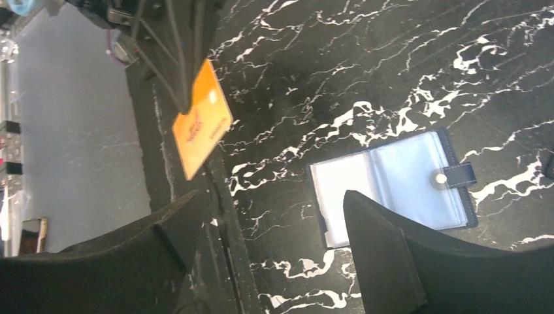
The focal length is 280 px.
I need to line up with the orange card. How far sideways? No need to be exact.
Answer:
2 inches left.
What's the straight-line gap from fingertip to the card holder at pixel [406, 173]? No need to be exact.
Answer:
Approximately 8 inches.
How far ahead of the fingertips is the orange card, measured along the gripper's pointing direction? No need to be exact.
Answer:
Approximately 3 inches.
